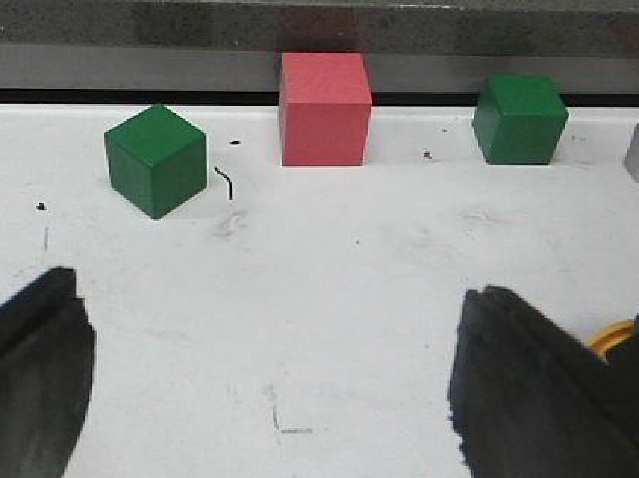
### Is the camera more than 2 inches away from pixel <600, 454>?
yes

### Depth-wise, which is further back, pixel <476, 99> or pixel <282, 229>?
pixel <476, 99>

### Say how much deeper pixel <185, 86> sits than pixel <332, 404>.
approximately 6.0 inches

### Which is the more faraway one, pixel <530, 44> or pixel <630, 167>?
pixel <530, 44>

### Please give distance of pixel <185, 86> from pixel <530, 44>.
approximately 10.4 inches

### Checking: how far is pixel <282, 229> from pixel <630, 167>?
approximately 8.9 inches

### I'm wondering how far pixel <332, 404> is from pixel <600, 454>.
approximately 13.3 inches

